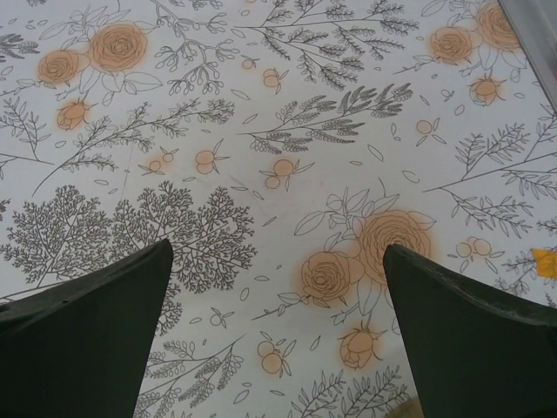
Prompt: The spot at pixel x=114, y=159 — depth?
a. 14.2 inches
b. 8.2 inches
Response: b. 8.2 inches

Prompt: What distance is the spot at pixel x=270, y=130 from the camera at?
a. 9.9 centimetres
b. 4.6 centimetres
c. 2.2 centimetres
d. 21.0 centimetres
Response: d. 21.0 centimetres

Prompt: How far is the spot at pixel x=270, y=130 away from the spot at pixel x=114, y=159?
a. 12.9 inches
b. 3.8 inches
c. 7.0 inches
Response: b. 3.8 inches

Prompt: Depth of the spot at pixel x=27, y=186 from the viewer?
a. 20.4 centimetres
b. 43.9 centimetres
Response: a. 20.4 centimetres

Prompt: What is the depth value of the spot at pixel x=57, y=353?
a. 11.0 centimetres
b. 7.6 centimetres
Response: b. 7.6 centimetres

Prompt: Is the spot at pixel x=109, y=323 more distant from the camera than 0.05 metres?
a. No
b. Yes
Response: b. Yes

